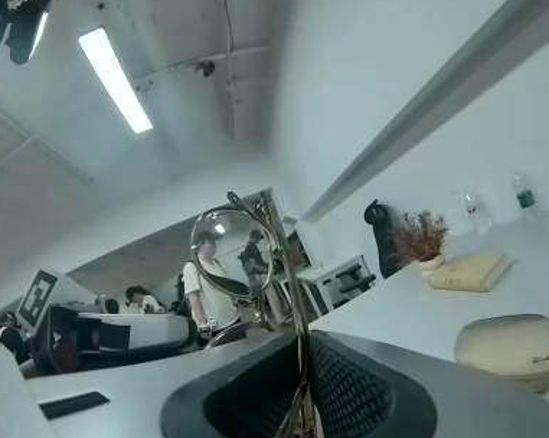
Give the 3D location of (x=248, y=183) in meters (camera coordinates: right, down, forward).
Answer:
(-0.384, -0.516, 3.202)

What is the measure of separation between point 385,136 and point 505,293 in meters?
1.14

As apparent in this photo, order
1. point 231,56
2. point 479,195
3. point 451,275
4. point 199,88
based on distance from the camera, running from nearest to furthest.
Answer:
point 451,275 → point 479,195 → point 231,56 → point 199,88

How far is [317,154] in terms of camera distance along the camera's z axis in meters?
1.91

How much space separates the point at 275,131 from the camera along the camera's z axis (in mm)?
2682

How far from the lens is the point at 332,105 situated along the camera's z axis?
4.700 feet

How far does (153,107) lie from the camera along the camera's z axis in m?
2.28

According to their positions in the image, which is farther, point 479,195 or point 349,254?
point 349,254

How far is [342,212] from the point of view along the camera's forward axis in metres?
2.17

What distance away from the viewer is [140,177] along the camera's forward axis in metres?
3.01

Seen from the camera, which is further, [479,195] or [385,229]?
[385,229]

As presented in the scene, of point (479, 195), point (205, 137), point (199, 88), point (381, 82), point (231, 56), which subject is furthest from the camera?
point (205, 137)

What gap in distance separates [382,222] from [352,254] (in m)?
0.95

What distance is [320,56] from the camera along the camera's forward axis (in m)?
1.31

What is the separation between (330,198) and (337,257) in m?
0.81

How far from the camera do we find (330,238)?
2.71 metres

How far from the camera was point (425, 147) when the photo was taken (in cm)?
98.6

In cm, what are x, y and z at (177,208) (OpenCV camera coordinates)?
(-135.6, -15.5, 300.4)

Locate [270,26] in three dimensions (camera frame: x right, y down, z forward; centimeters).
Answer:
(-10.0, -182.6, 171.5)

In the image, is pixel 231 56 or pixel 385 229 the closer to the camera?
pixel 385 229

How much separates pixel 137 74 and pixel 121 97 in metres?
0.40

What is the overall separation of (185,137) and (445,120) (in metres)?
3.12

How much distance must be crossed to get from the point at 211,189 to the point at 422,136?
2731mm
